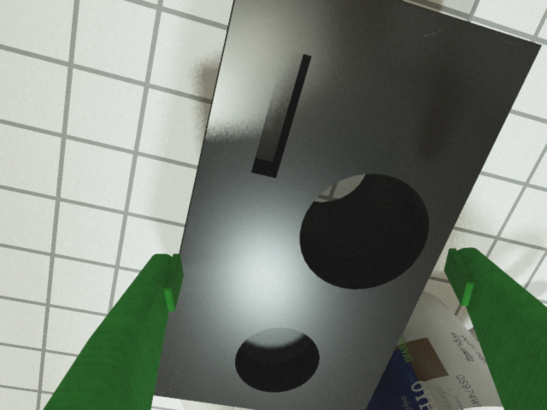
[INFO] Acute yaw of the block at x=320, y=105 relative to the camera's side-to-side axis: 75°
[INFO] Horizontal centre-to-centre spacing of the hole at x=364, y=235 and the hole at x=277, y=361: 6.4 centimeters
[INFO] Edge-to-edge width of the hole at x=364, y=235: 4.6 centimeters
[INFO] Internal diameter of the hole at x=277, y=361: 3.4 centimeters
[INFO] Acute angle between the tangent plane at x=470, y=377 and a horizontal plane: 86°
